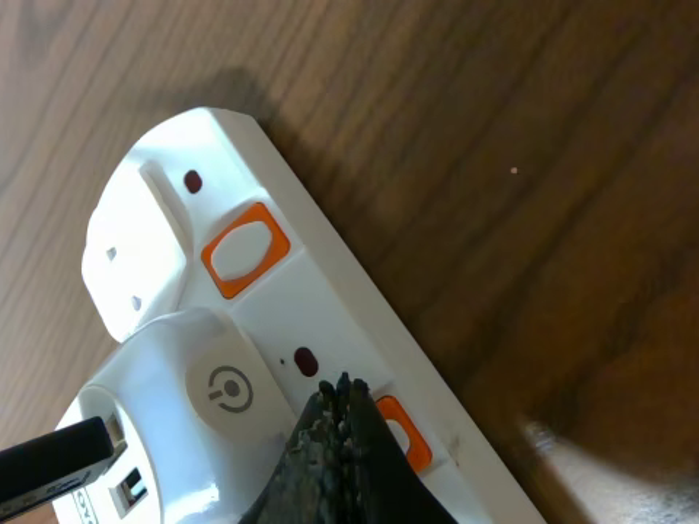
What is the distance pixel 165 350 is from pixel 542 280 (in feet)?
0.249

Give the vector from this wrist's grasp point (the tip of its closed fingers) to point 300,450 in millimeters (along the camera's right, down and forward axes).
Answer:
(-2, -5, -21)

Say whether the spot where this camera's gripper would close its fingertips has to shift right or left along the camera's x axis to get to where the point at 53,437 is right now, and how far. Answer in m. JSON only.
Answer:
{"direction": "left", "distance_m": 0.046}

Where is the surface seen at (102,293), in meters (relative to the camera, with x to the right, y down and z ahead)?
(-0.075, 0.010, 0.139)

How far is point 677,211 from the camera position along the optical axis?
0.086 meters

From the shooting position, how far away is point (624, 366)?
9.2 centimetres

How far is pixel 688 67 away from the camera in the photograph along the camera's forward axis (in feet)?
0.272

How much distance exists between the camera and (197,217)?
119 mm

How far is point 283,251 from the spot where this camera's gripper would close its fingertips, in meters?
0.042

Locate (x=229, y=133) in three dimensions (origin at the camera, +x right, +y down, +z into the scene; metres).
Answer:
(-0.032, -0.034, 0.122)

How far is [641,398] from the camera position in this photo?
0.091 m

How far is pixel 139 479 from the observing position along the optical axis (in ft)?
0.290

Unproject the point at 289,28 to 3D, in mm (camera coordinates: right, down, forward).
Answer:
(-17, -64, 128)

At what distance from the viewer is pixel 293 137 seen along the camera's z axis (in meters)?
0.131

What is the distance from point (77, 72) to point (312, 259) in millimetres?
156

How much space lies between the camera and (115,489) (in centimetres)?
9.0

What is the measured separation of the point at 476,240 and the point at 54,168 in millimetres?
200

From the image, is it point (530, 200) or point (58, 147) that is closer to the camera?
point (530, 200)

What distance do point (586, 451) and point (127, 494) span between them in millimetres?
92

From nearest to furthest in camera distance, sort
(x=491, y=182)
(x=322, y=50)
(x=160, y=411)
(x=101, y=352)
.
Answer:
(x=160, y=411)
(x=491, y=182)
(x=322, y=50)
(x=101, y=352)

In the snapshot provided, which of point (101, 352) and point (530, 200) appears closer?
point (530, 200)

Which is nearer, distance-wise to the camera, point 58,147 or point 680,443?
point 680,443

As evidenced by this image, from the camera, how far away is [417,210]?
0.113m

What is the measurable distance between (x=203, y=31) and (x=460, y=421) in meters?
0.136

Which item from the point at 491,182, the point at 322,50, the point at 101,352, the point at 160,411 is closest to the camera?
the point at 160,411

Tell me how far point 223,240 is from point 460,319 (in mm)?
60

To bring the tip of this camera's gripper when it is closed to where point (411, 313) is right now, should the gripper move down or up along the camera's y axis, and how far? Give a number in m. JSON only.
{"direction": "up", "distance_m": 0.022}
